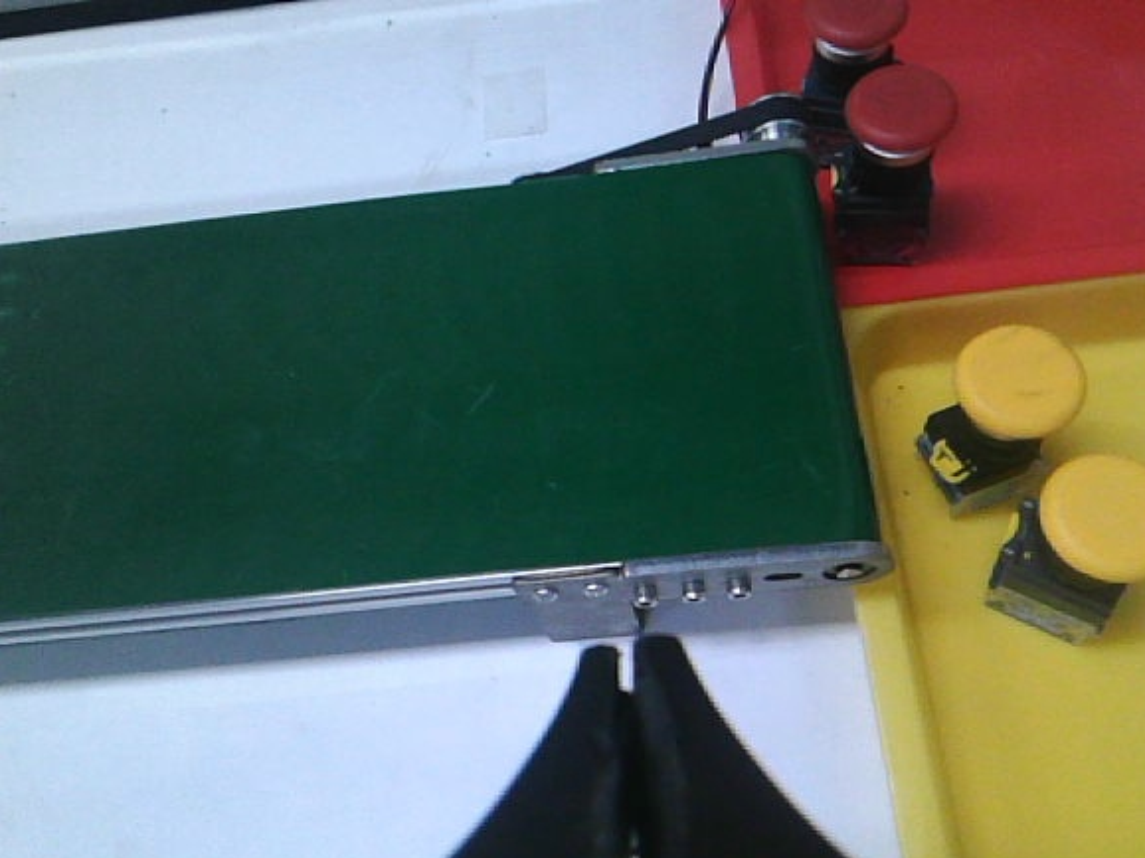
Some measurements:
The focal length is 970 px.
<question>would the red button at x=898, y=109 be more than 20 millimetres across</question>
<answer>yep</answer>
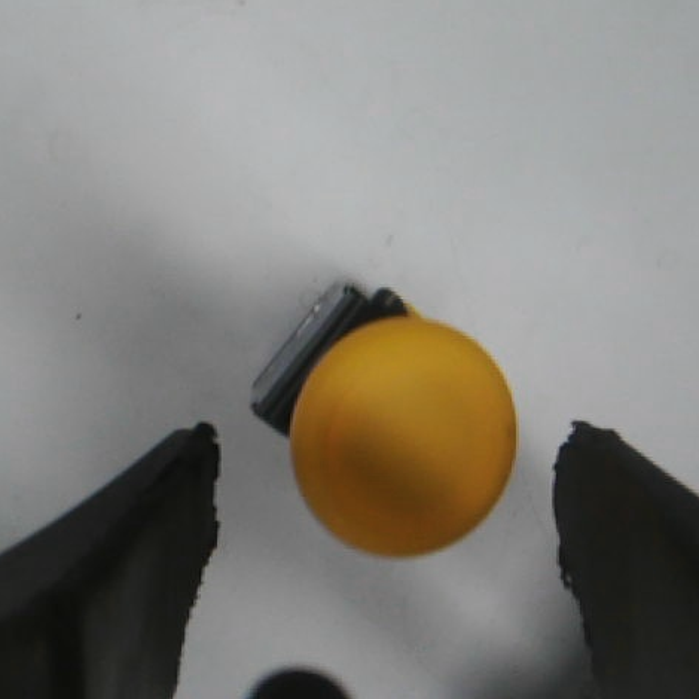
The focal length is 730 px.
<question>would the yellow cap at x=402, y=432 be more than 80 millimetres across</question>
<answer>nope</answer>
